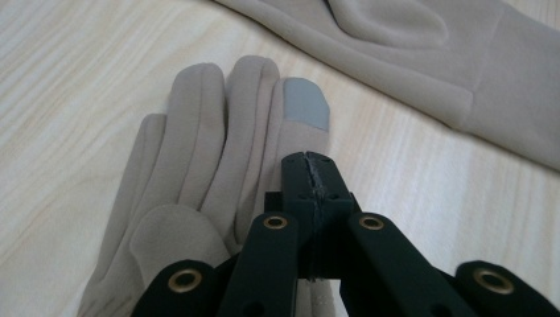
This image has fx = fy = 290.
> Depth of pixel <351, 275> from the viewer?
A) 7 cm B) 4 cm
A
> I want to know how far pixel <501, 19> is from the camera.
A) 11 cm B) 5 cm C) 7 cm D) 17 cm
D
> what depth is pixel <61, 53> at
A) 7 cm B) 13 cm
B
> Estimate the true distance between pixel <513, 201> and pixel <351, 275>.
A) 7 cm B) 11 cm
B
> i need the depth for pixel <513, 201>
A) 13 cm B) 24 cm C) 7 cm
A
